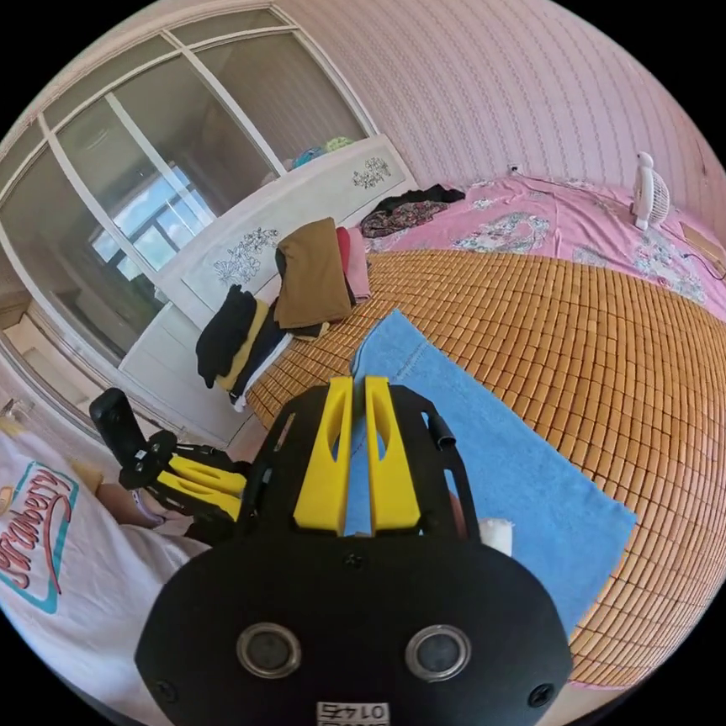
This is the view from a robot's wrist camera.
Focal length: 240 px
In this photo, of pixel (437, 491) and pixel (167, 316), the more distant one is pixel (167, 316).
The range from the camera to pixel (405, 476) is 67 mm.
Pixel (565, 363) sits 326 mm from the camera.
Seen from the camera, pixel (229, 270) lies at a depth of 965 mm.
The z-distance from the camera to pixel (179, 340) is 983 mm.
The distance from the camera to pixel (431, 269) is 669 mm.
